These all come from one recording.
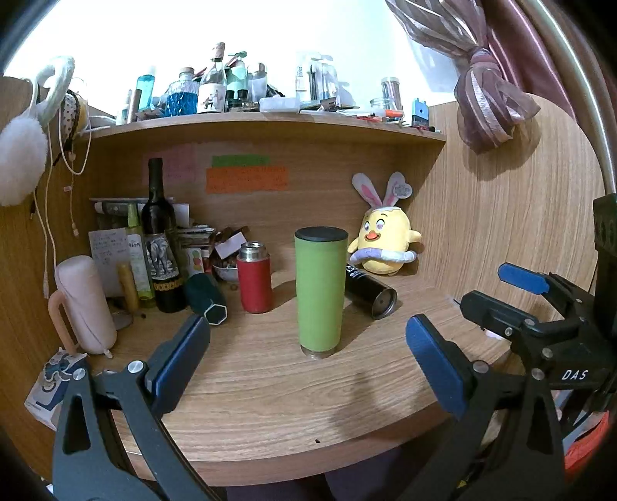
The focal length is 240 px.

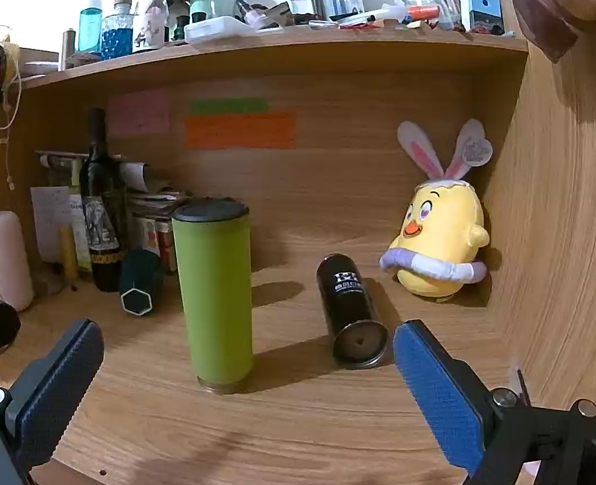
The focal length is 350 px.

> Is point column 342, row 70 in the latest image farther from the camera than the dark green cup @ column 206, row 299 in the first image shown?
Yes
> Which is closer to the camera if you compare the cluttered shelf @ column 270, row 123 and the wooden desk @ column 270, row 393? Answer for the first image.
The wooden desk
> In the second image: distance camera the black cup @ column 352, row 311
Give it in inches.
14.2 in
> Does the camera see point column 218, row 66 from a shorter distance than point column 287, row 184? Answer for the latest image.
Yes
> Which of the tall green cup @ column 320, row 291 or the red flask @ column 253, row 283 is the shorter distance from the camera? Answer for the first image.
The tall green cup
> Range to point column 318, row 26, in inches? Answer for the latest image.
13.2 in
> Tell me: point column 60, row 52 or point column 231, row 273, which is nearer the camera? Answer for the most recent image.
Point column 231, row 273
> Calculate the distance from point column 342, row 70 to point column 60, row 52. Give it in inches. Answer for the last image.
18.1 in
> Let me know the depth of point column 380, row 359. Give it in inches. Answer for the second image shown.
14.1 in
